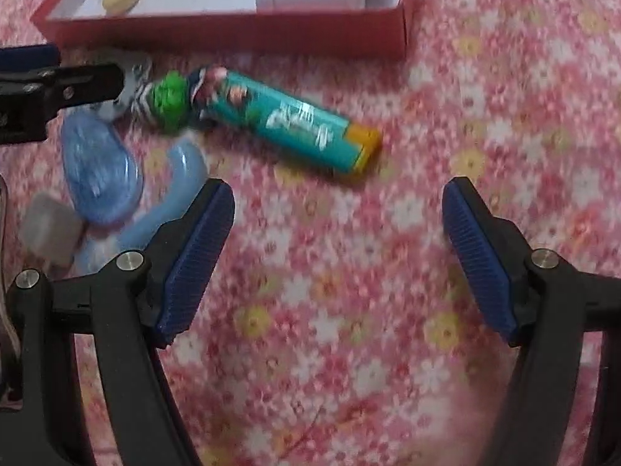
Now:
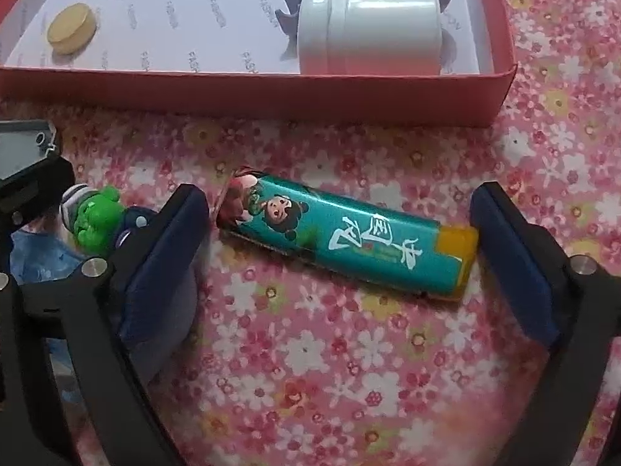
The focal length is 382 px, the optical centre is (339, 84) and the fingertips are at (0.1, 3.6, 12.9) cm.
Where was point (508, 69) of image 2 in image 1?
[398, 6]
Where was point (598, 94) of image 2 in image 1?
[507, 39]
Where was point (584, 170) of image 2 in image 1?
[481, 97]
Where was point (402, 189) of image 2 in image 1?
[323, 98]
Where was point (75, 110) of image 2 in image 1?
[117, 51]
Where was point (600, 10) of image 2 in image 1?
out of view
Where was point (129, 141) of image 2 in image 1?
[152, 69]
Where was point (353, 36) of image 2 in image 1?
out of view
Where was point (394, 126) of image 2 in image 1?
[329, 56]
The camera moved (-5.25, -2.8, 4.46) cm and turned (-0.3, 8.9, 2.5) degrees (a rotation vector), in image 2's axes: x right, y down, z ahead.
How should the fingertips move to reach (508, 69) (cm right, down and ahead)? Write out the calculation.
Same point in image 1: (398, 6)
Lens distortion: small
Corrected for the turn = (398, 6) rotated by (0.3, -8.9, -2.5) degrees = (335, 4)
Shift in x = 335 - 508 = -173 px
Pixels from centre = 335 - 339 = -4 px
Depth = (focal length · move right - pixels from centre · move ahead) / shift = (382 · (-5.25) - (-4) · 4.46) / (-173) = (-2005.5 - (-17.84)) / (-173) = -1987.66 / (-173) = 11.5 cm
Right of the camera ≈ 5.5 cm
Down from the camera ≈ -0.5 cm
From the fingertips = (right, down, depth) - fingertips = (5.5, -0.5, 11.5) - (0.1, 3.6, 12.9) = (5.4, -4.1, -1.4) cm
Is that point where the fingertips would close? no
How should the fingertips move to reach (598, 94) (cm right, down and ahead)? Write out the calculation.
Same point in image 1: (507, 39)
Lens distortion: too large to triangulate
Depth by eye ≈ 12.5 cm
Right of the camera ≈ 10.2 cm
Down from the camera ≈ 0.4 cm
From the fingertips = (right, down, depth) - fingertips = (10.2, 0.4, 12.5) - (0.1, 3.6, 12.9) = (10.1, -3.2, -0.4) cm
Is that point where the fingertips would close? no
